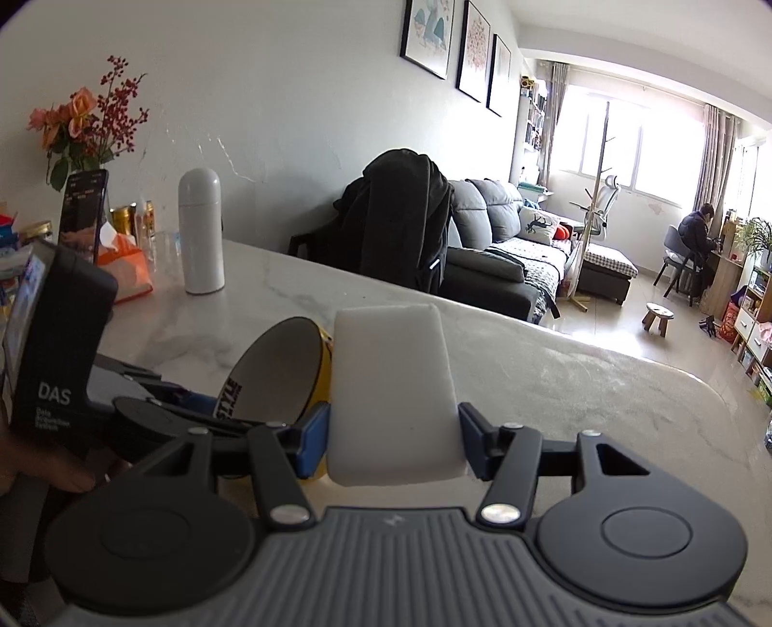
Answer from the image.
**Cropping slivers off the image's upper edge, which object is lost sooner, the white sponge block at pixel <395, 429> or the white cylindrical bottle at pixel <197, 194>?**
The white cylindrical bottle

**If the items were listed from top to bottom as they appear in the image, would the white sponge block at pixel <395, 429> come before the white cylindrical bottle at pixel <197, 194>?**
No

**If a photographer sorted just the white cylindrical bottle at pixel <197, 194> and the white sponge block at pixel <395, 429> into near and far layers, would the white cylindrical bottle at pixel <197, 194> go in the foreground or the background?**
The background

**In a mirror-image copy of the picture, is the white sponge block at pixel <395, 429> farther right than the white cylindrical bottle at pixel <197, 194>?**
No

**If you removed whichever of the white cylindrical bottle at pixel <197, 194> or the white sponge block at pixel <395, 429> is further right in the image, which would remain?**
The white cylindrical bottle

